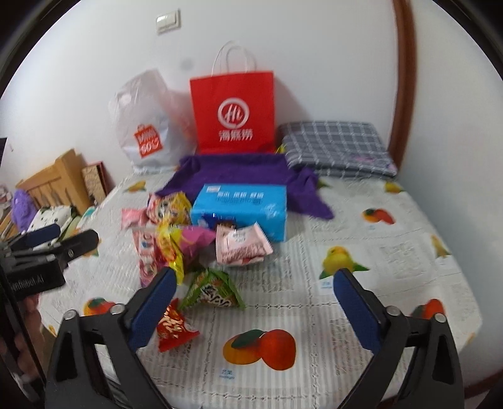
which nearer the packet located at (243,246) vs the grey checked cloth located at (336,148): The packet
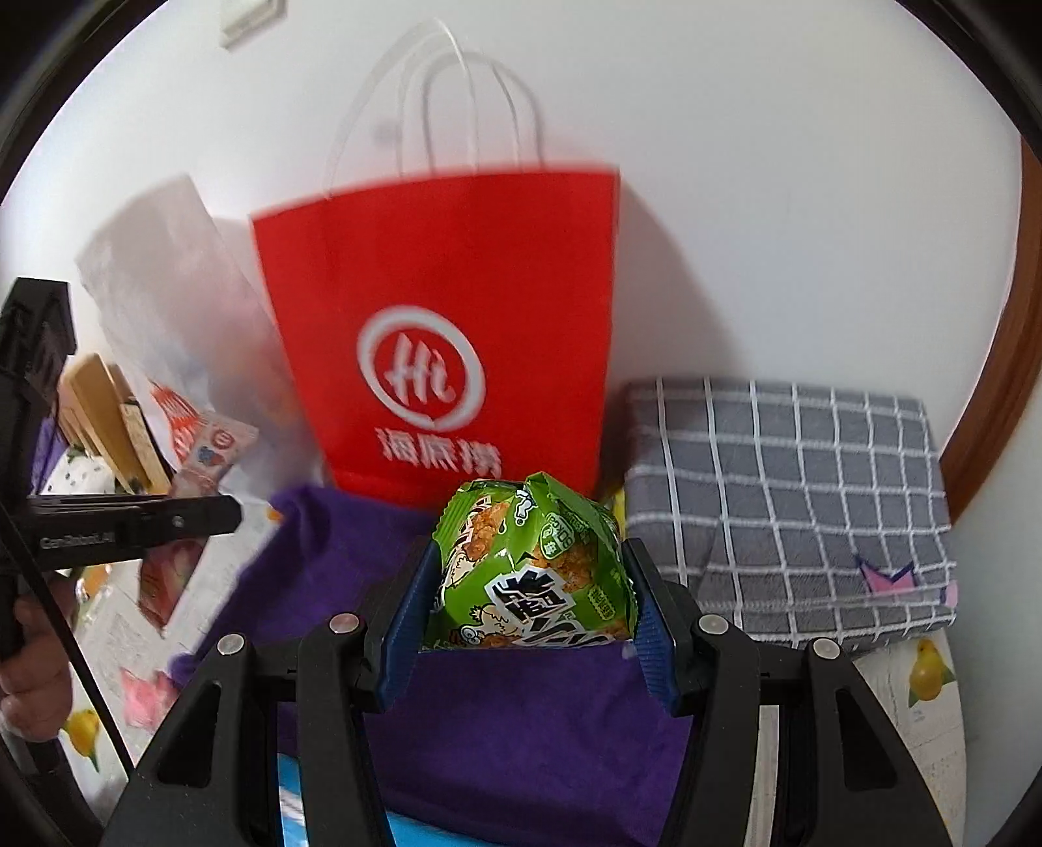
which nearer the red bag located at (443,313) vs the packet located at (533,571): The packet
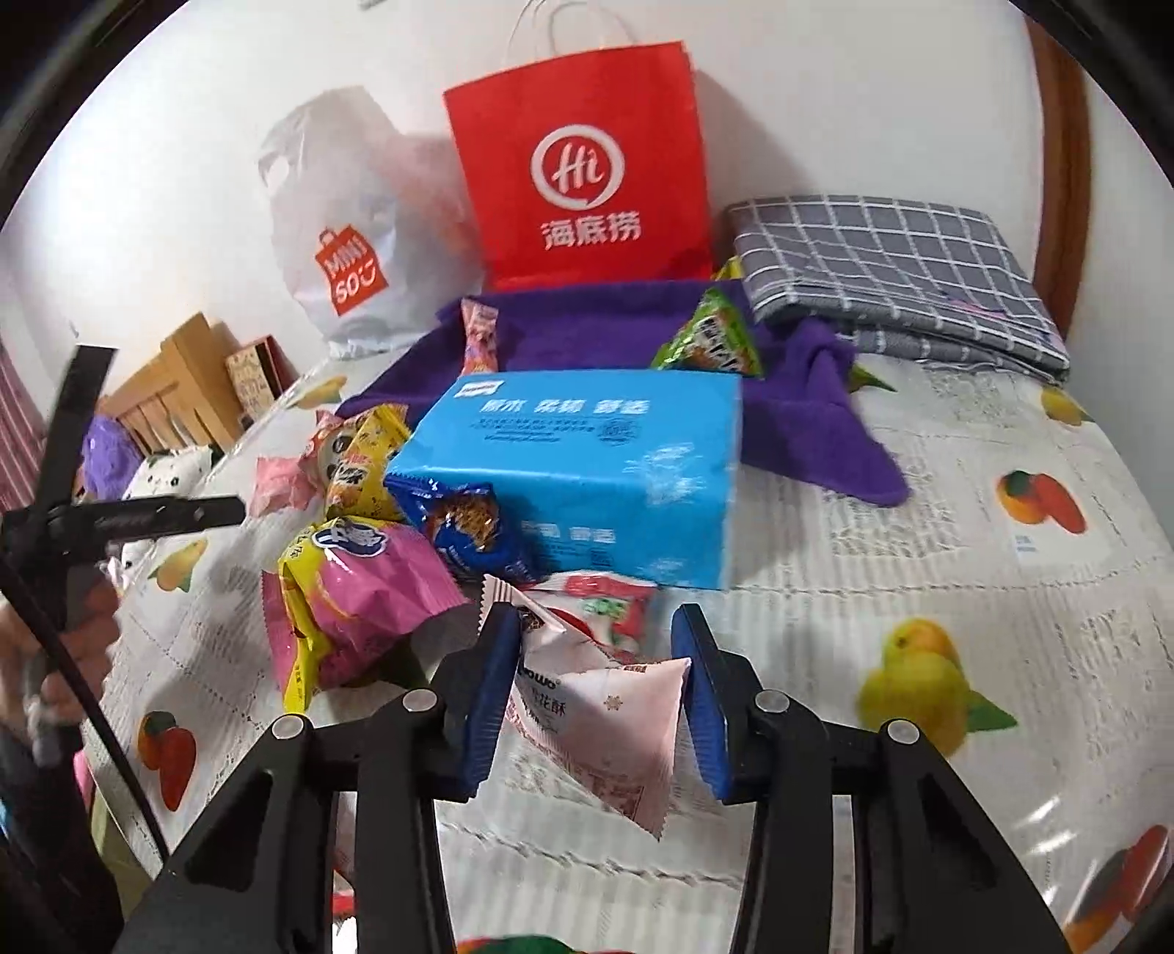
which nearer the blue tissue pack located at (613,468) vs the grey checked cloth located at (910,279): The blue tissue pack
